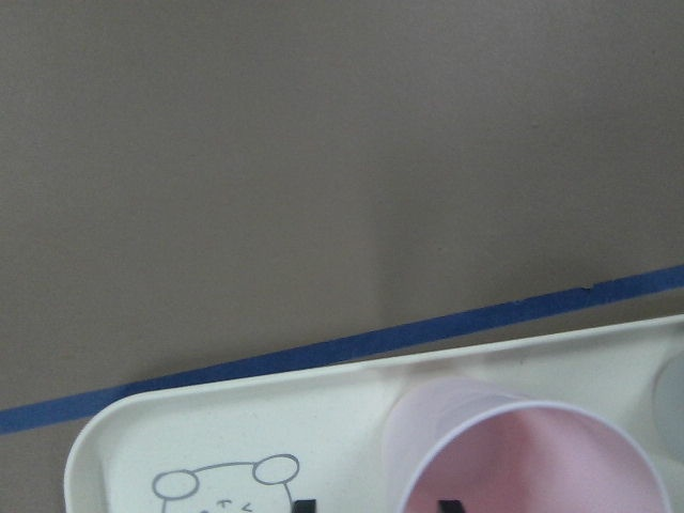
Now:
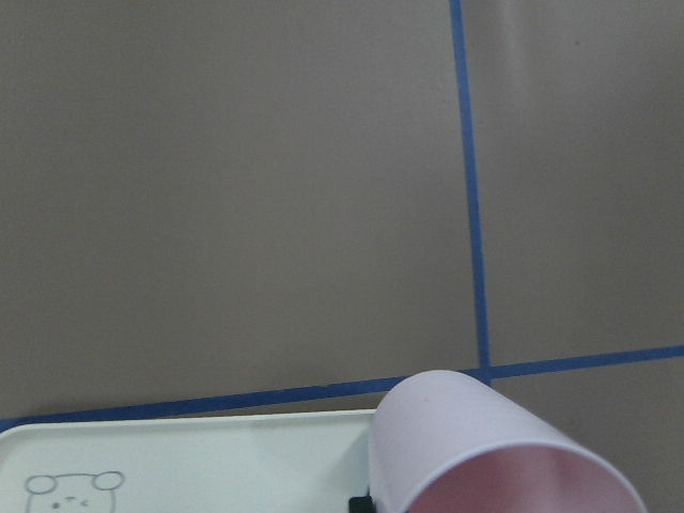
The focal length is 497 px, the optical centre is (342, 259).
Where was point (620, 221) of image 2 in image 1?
out of view
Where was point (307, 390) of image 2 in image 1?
[563, 296]
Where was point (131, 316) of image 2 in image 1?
[266, 208]
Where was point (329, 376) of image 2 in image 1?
[596, 269]
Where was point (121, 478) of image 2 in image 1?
[295, 463]
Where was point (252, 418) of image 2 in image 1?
[487, 349]
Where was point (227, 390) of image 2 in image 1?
[434, 309]
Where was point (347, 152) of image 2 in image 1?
out of view
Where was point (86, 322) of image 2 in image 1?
[198, 224]
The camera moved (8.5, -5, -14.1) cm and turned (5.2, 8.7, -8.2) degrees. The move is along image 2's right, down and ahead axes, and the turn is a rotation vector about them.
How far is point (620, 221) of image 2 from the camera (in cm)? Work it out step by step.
In image 1: out of view, so can't triangulate
Estimated depth ≈ 44.8 cm
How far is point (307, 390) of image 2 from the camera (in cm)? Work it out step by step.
In image 1: (563, 296)
Lens distortion: small
Without the rotation = (563, 296) rotated by (-5.2, -8.7, 8.2) degrees = (470, 363)
Disparity in x = 470 - 307 = 163 px
Pixels from centre = 470 - 342 = 128 px
Depth = (focal length · move right - pixels from centre · move ahead) / disparity = (497 · 8.5 - 128 · (-14.1)) / 163 = (4224.5 - (-1804.8)) / 163 = 6029.3 / 163 = 37.0 cm
